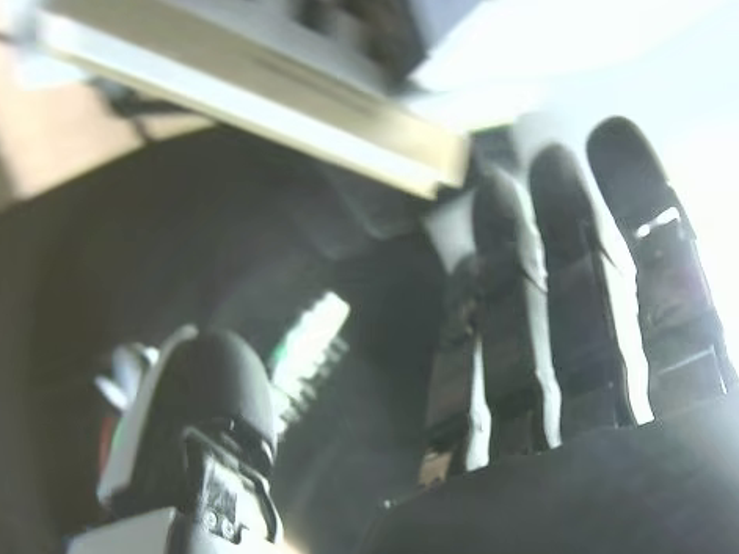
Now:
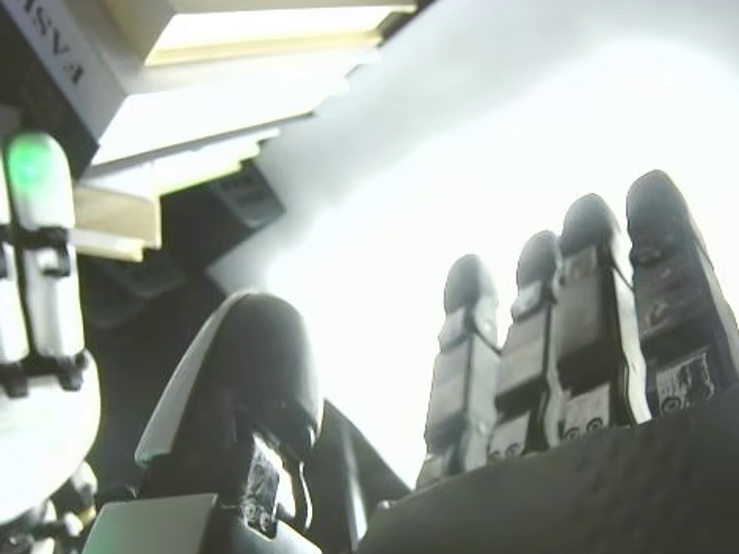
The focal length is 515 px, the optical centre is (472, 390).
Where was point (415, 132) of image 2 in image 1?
[685, 92]
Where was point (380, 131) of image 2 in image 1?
[643, 88]
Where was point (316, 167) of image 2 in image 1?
[559, 123]
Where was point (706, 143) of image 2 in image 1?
out of view
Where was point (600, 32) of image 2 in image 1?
out of view
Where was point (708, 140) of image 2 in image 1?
out of view
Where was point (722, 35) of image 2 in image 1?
out of view
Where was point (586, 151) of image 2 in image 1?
out of view
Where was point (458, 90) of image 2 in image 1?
out of view
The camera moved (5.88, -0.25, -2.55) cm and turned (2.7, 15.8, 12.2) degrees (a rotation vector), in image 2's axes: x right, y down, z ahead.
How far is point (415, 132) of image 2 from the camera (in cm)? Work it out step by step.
Match in image 1: (685, 92)
Lens distortion: small
Corrected for the turn = (685, 92) rotated by (-2.7, -15.8, -12.2) degrees = (472, 118)
Parallax in x = 472 − 415 = 57 px
Pixels from centre = 472 − 472 = 0 px
Depth = (focal length × move right − pixels from centre × move ahead) / parallax = (515 × 5.88 − 0 × (-2.55)) / 57 = (3028.2 − 0) / 57 = 3028.2 / 57 = 53.1 cm
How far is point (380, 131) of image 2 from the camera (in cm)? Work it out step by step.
Match in image 1: (643, 88)
Lens distortion: small
Corrected for the turn = (643, 88) rotated by (-2.7, -15.8, -12.2) degrees = (434, 116)
Parallax in x = 434 − 380 = 54 px
Pixels from centre = 434 − 472 = -38 px
Depth = (focal length × move right − pixels from centre × move ahead) / parallax = (515 × 5.88 − (-38) × (-2.55)) / 54 = (3028.2 − 96.9) / 54 = 2931.3 / 54 = 54.3 cm
